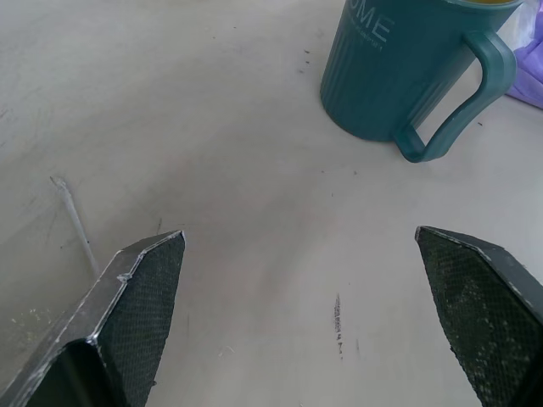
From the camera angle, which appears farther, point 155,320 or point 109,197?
point 109,197

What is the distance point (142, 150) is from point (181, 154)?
0.065ft

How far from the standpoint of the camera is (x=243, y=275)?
146 millimetres

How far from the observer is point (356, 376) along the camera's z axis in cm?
13.3

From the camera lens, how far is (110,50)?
20.5cm

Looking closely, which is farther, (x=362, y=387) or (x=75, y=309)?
(x=362, y=387)

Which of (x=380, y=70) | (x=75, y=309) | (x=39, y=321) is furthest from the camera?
(x=380, y=70)

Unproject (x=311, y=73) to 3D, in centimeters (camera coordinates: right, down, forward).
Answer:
(3.0, -8.8, 22.7)

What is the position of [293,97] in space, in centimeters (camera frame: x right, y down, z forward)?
(1.6, -6.6, 21.1)

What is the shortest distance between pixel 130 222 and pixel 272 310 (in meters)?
0.074

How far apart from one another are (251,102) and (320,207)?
0.259ft

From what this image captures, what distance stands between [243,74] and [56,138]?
0.113 meters

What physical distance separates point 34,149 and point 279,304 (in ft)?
0.457

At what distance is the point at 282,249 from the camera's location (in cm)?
15.6

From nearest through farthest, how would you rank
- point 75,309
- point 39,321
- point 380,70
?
point 75,309
point 39,321
point 380,70

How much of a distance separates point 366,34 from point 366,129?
2.23 inches

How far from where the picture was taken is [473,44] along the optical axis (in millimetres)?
148

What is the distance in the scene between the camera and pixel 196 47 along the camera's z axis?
0.219 m

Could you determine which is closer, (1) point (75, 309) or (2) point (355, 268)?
(1) point (75, 309)

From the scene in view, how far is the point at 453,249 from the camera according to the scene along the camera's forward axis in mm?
82

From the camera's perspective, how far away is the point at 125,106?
0.606ft

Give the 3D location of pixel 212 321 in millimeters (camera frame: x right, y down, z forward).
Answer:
(-22, 47, 134)

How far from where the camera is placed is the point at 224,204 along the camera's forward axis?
163mm
